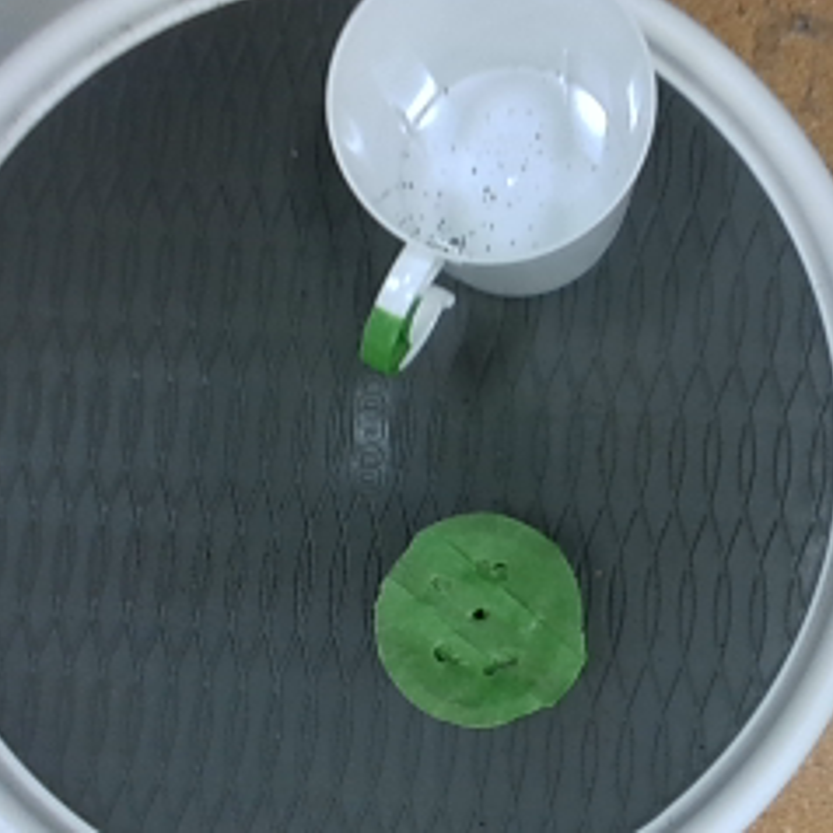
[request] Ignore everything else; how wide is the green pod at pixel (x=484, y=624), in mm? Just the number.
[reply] 52
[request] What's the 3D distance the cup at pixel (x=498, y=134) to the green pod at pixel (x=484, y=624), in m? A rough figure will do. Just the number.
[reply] 0.14
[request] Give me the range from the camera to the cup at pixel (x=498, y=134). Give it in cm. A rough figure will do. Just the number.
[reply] 30
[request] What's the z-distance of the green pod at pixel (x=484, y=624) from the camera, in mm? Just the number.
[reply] 271
